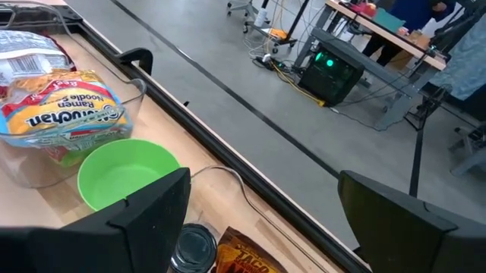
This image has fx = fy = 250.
### The dark round lid: how do the jaws need to move on all three axes to get there? Report lengths in centimetres.
Left 5.2 cm, down 11.0 cm and forward 5.8 cm

### Which way is the green bowl at [130, 161] from the gripper, left or right?
Left

### What direction, left or right, puts the gripper in line with the dark snack packet?
Left

